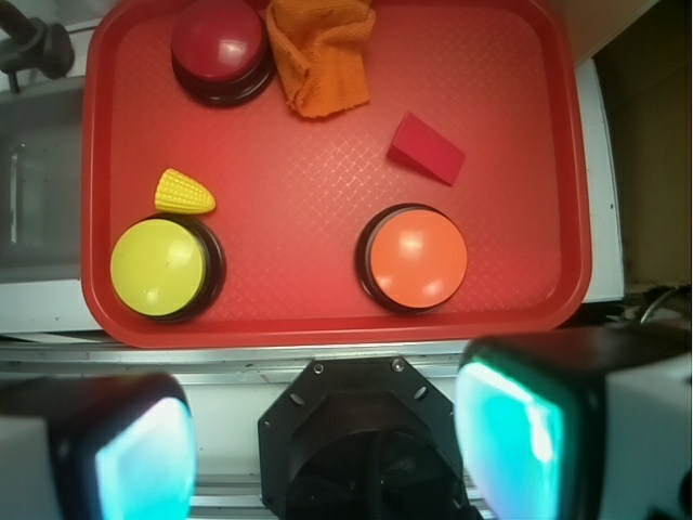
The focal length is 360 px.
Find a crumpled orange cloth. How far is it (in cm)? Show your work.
Pixel: (318, 52)
Opposite edges: (274, 59), (363, 59)
Size in the image = 363 - 274 = 89 px
True size ≈ 7.5 cm
Distance = focal length * true size / size in the image = 360 * 7.5 / 89 = 30.3 cm
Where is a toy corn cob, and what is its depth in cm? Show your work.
Pixel: (183, 194)
Opposite edges: (156, 188), (212, 195)
Size in the image = sqrt((212 - 156)^2 + (195 - 188)^2) = 56 px
True size ≈ 4.2 cm
Distance = focal length * true size / size in the image = 360 * 4.2 / 56 = 27.0 cm
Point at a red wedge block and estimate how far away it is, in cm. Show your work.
Pixel: (427, 147)
Opposite edges: (417, 172), (437, 132)
Size in the image = sqrt((437 - 417)^2 + (172 - 132)^2) = 45 px
True size ≈ 3.5 cm
Distance = focal length * true size / size in the image = 360 * 3.5 / 45 = 28.0 cm
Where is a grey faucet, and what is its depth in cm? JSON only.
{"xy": [28, 48], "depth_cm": 26.7}
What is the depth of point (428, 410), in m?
0.27
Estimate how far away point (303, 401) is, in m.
0.27
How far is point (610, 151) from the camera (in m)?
0.31
